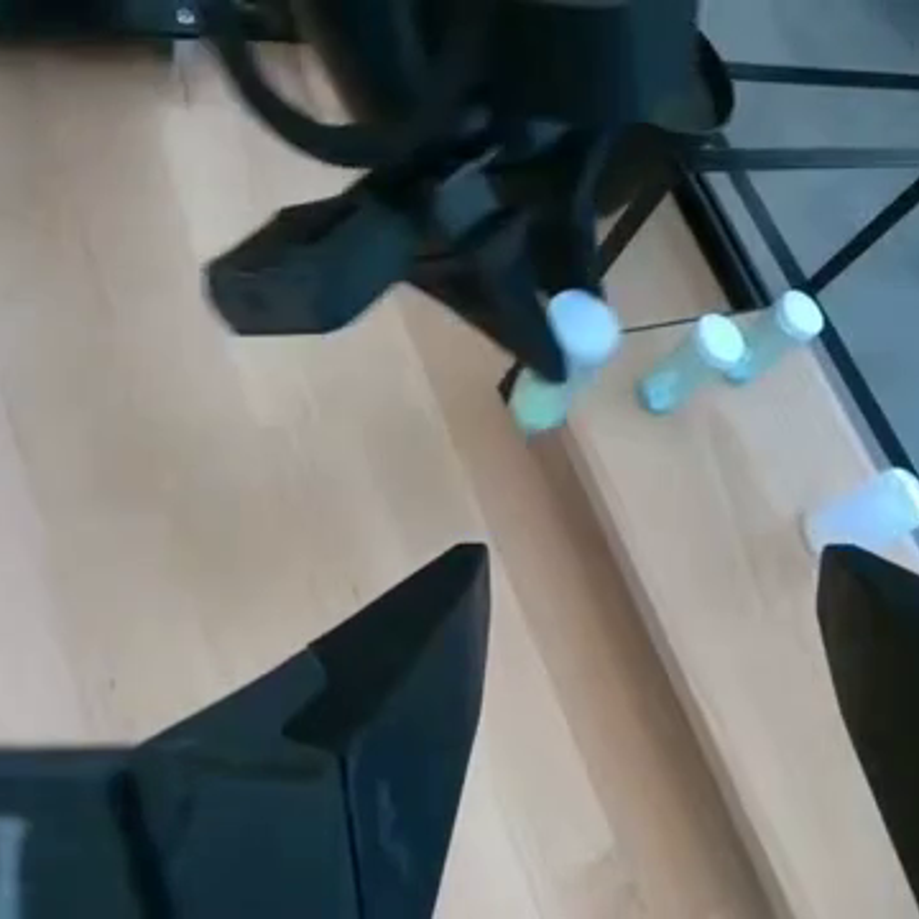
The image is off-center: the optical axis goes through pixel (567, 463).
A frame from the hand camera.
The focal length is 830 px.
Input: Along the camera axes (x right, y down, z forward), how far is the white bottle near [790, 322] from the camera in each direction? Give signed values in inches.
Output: [4.6, -2.8, 17.2]
